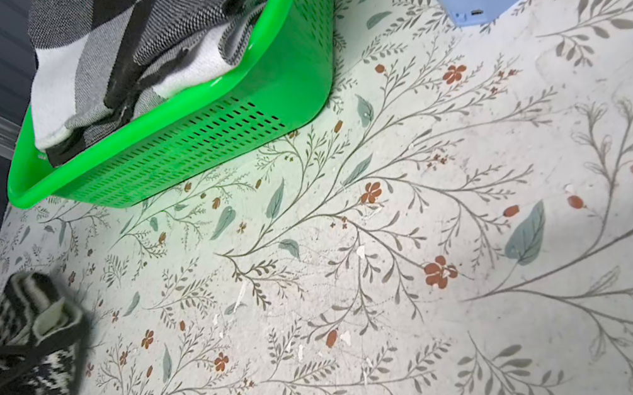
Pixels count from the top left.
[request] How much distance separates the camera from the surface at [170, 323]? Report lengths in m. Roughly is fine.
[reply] Approx. 0.38m
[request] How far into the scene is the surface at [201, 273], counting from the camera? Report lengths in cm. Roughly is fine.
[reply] Approx. 39cm
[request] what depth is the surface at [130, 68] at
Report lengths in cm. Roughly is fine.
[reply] Approx. 31cm
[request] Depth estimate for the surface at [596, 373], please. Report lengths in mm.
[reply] Approx. 169mm
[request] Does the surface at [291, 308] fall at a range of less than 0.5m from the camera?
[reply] Yes
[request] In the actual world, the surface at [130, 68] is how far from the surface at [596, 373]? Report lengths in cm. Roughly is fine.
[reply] Approx. 32cm
